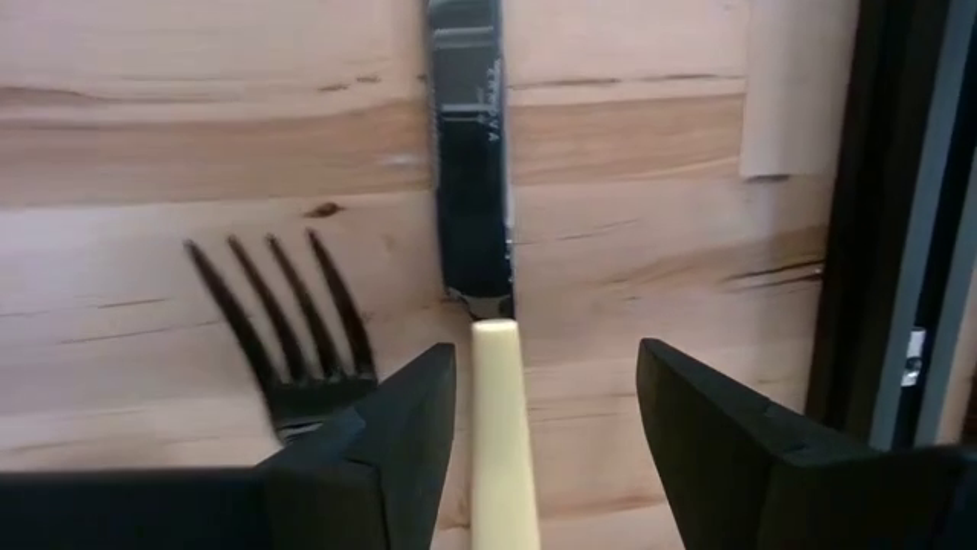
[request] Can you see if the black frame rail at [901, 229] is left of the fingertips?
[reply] No.
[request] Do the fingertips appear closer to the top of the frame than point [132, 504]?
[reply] Yes.
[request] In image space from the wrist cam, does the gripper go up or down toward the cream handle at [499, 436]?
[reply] Down.
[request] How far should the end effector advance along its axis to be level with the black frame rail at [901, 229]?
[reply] 0.005 meters.
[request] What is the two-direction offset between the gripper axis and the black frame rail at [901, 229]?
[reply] Right 0.075 meters and up 0.028 meters.
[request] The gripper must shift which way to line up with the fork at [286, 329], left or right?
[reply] Left.
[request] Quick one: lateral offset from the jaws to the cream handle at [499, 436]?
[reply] Left 0.010 meters.
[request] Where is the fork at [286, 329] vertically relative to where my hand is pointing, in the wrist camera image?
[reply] Up 0.009 meters.
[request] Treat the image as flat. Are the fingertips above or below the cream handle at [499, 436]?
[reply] Above.
